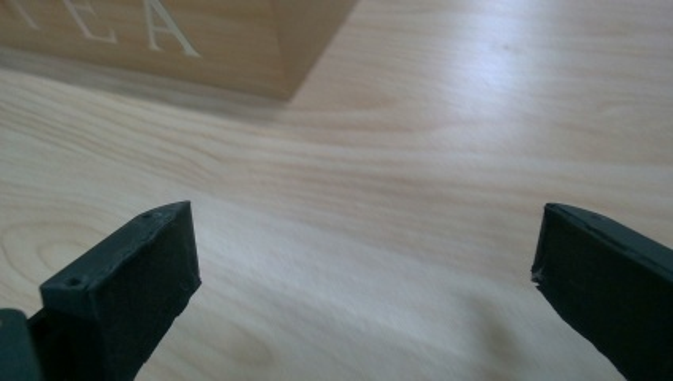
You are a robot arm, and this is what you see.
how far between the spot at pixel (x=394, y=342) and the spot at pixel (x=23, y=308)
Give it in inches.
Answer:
4.7 inches.
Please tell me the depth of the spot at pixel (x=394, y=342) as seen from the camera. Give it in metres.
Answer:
0.108 metres.
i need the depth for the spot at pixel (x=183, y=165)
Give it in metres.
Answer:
0.161 metres.
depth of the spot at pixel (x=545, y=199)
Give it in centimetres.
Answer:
13.6 centimetres.
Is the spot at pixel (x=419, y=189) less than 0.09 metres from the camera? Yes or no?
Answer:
No.
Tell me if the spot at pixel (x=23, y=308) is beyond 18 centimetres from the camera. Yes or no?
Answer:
No.
